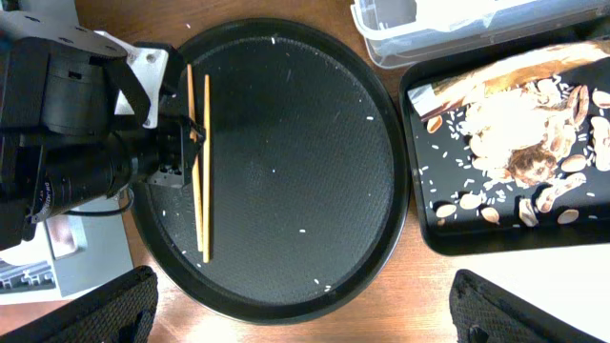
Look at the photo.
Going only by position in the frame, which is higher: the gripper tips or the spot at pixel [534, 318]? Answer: the gripper tips
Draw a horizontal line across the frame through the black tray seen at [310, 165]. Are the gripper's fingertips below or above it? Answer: below
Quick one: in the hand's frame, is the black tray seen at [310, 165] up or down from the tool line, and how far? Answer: down 7.3cm
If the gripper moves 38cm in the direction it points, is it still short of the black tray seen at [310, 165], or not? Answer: nope
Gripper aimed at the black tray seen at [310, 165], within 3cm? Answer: nope
